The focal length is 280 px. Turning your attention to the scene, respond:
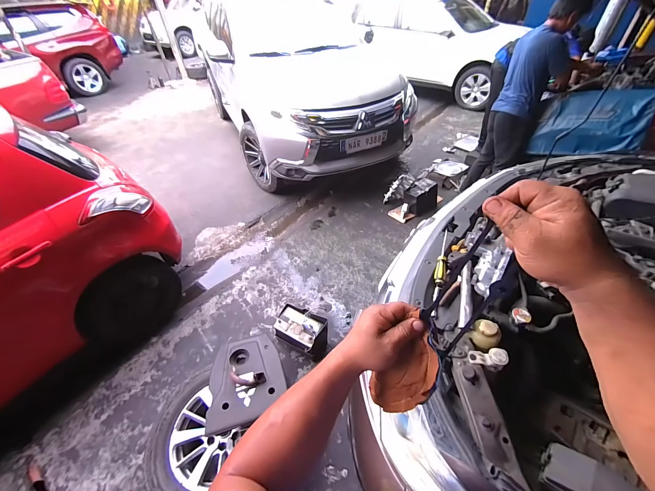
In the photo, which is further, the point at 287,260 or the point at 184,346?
the point at 287,260

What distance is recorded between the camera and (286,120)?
8.311 ft

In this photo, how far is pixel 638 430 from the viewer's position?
0.240 metres

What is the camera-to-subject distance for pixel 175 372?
183.0cm

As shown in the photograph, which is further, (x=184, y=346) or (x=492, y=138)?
(x=492, y=138)

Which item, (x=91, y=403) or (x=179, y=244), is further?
(x=179, y=244)

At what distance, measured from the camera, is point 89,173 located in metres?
1.706

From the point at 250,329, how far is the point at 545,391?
1.716 m

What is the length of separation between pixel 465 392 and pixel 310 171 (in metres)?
2.326

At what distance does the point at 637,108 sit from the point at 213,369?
3050 millimetres

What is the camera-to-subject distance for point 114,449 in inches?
59.50

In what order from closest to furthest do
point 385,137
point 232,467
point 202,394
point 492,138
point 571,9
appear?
1. point 232,467
2. point 202,394
3. point 571,9
4. point 492,138
5. point 385,137

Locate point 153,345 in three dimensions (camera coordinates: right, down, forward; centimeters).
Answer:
(-120.9, 69.3, 197.0)

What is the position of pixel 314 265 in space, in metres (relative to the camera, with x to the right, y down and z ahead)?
(-0.109, 0.165, 2.428)

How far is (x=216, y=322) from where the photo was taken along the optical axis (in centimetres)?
207.8

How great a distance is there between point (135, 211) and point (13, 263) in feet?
1.975

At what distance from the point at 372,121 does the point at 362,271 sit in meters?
1.392

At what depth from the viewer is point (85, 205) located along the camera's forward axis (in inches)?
60.81

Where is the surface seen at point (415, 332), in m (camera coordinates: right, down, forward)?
(0.118, 0.115, 0.377)

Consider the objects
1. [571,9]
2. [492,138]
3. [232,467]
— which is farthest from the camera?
[492,138]

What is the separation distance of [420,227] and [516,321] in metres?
0.563

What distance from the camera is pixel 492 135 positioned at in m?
2.353

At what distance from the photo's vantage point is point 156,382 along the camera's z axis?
1.778 m
